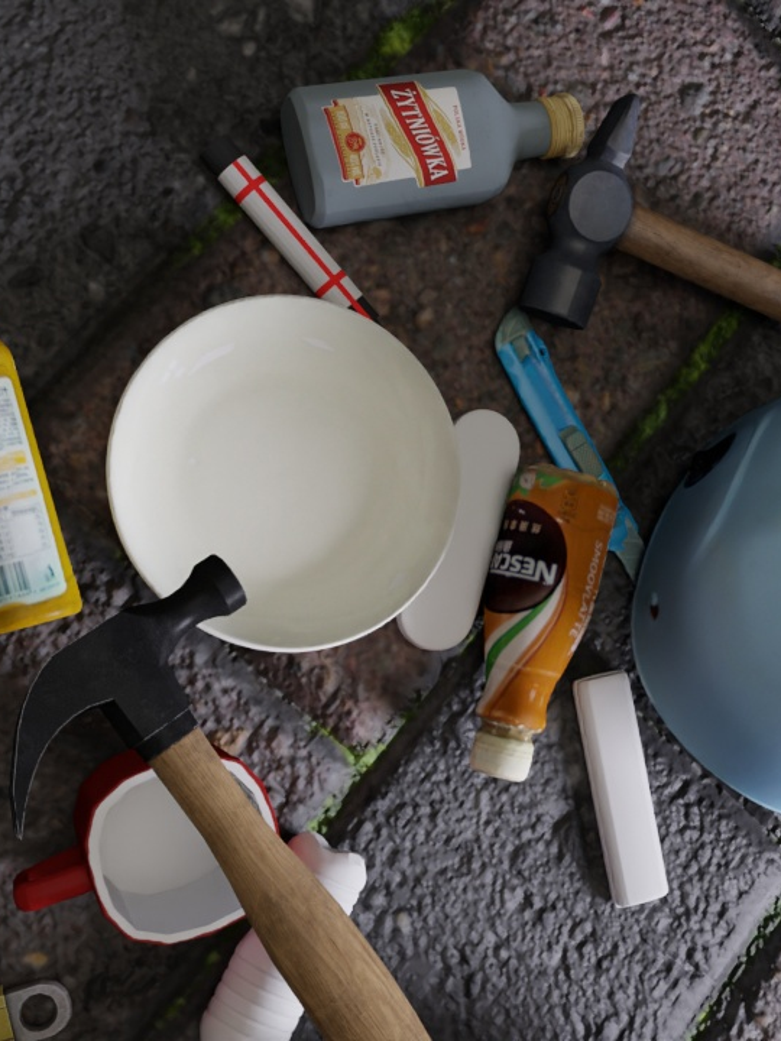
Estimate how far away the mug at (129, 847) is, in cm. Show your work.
Opposite edges: (13, 899), (274, 810)
True span: about 12.9 cm
Apparent span = sqrt((274 - 13)^2 + (899 - 810)^2) = 276 px
Focal length: about 1330 px
Depth = focal length * true span / apparent span = 1330 * 12.9 / 276 = 62.2 cm
